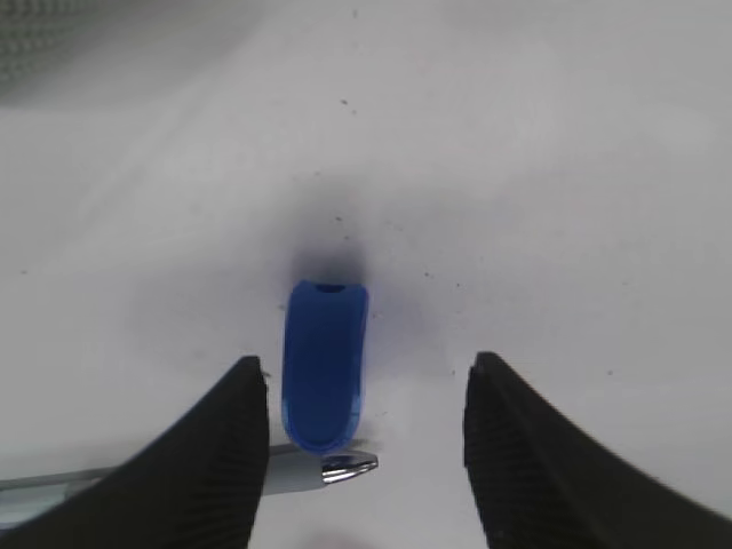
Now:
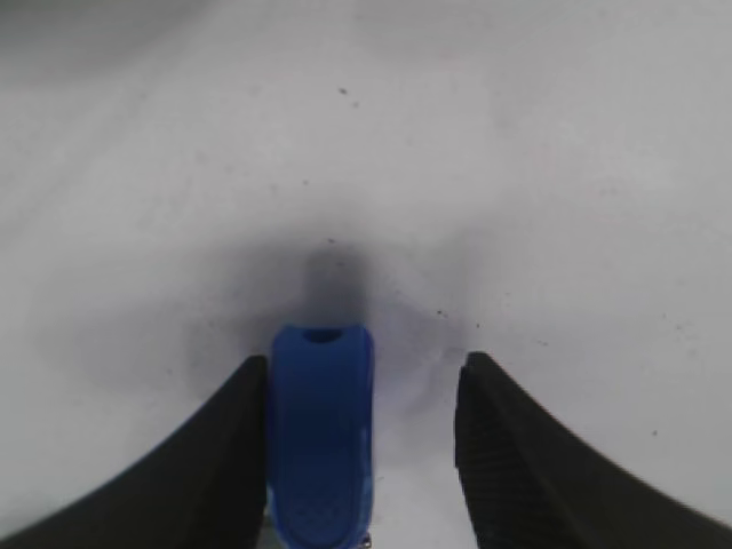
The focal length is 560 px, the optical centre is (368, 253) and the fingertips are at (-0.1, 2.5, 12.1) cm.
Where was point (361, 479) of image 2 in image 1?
[352, 396]
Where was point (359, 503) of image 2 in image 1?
[349, 412]
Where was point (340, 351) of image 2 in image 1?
[342, 300]
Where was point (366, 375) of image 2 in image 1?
[361, 318]
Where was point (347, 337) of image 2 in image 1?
[348, 290]
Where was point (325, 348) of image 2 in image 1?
[331, 296]
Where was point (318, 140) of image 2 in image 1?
[327, 138]
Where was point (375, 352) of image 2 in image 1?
[370, 302]
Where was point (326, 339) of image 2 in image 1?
[333, 290]
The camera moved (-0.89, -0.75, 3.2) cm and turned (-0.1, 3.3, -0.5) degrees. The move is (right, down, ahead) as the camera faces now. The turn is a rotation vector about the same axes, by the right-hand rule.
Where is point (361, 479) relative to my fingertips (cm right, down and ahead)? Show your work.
In image 1: (352, 396)
Lens distortion: small
Corrected for the turn = (352, 396) rotated by (0.1, -3.3, 0.5) degrees = (318, 395)
Shift in y = 395 - 479 = -84 px
Pixels from centre = 395 - 253 = 142 px
Depth = (focal length * move down - pixels from centre * move ahead) / shift = (560 * (-0.75) - 142 * 3.2) / (-84) = (-420 - 454.4) / (-84) = -874.4 / (-84) = 10.4 cm
Right of the camera = (x - centre x) * depth / focal length = (361 - 368) * 10.4 / 560 = -0.1 cm
Down from the camera = (y - centre y) * depth / focal length = (479 - 253) * 10.4 / 560 = 4.2 cm
Offset = (right, down, depth) - fingertips = (-0.1, 4.2, 10.4) - (-0.1, 2.5, 12.1) = (0.0, 1.7, -1.7) cm
If I closed now, would that point be between the fingertips? yes
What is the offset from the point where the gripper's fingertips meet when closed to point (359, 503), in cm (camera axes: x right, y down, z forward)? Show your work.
In image 1: (349, 412)
Lens distortion: small
Corrected for the turn = (349, 412) rotated by (0.1, -3.3, 0.5) degrees = (315, 411)
Shift in y = 411 - 503 = -92 px
Pixels from centre = 411 - 253 = 158 px
Depth = (focal length * move down - pixels from centre * move ahead) / shift = (560 * (-0.75) - 158 * 3.2) / (-92) = (-420 - 505.6) / (-92) = -925.6 / (-92) = 10.1 cm
Right of the camera = (x - centre x) * depth / focal length = (359 - 368) * 10.1 / 560 = -0.2 cm
Down from the camera = (y - centre y) * depth / focal length = (503 - 253) * 10.1 / 560 = 4.5 cm
Offset = (right, down, depth) - fingertips = (-0.2, 4.5, 10.1) - (-0.1, 2.5, 12.1) = (-0.1, 2.0, -2.0) cm
If I closed now, would that point be between the fingertips? maybe
